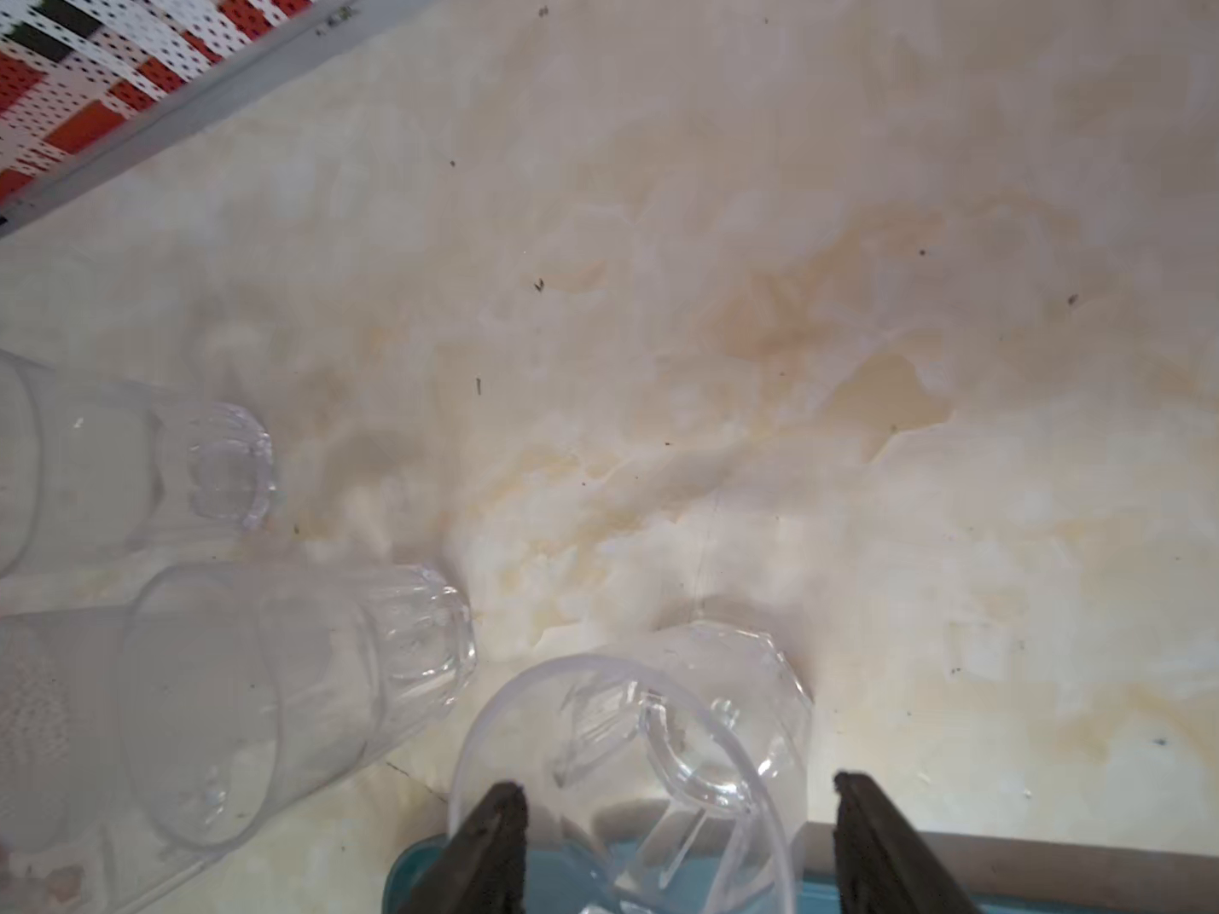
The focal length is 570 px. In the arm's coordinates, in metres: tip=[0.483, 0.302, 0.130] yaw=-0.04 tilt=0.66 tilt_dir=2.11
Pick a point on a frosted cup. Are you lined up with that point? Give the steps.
Frosted cup: at (86, 466)
Where the gripper would land if lowered straight down: (803, 686)
Error right in the image ≈ -0.264 m
Error up in the image ≈ 0.071 m
Image right, in the arm's axes = (cos(yaw), sin(yaw)) = (cos(-0.04), sin(-0.04)) = (0.999, -0.040)
Image up, in the arm's axes = (-sin(yaw), cos(yaw)) = (0.040, 0.999)
Move = error right × image right + error up × image up = -0.264 × (0.999, -0.040) + 0.071 × (0.040, 0.999) = (-0.261, 0.081) m
Goal = tip + move = (0.483, 0.302) + (-0.261, 0.081) = (0.222, 0.383) m
Distance to move = √((-0.261)² + 0.081²) = 0.273 m
Lined up (within 0.02 m)? 0.273 ≥ 0.02, so no
